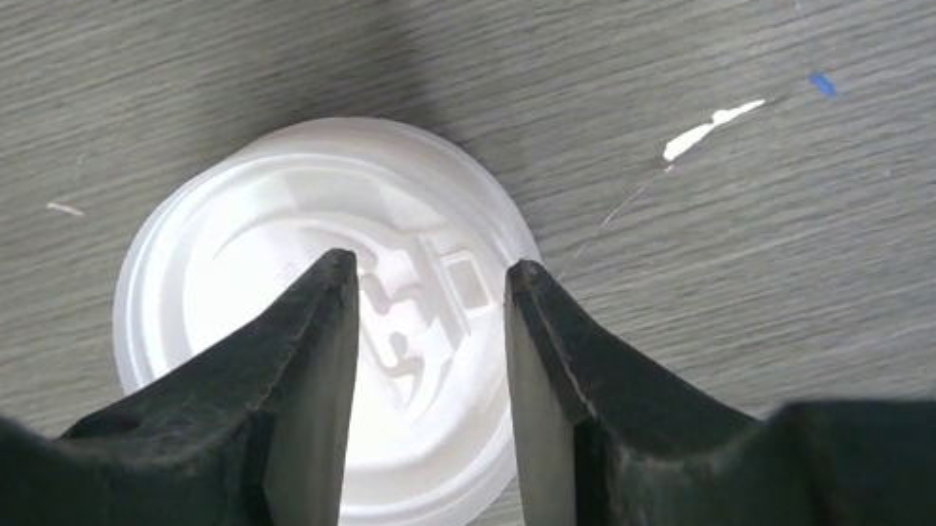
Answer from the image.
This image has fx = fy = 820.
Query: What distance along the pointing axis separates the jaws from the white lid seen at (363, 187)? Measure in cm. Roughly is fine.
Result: In the gripper's forward direction, the gap from the tips to the white lid seen at (363, 187) measures 2 cm.
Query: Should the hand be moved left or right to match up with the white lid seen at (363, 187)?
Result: The side of the gripper that the white lid seen at (363, 187) is on is the left.
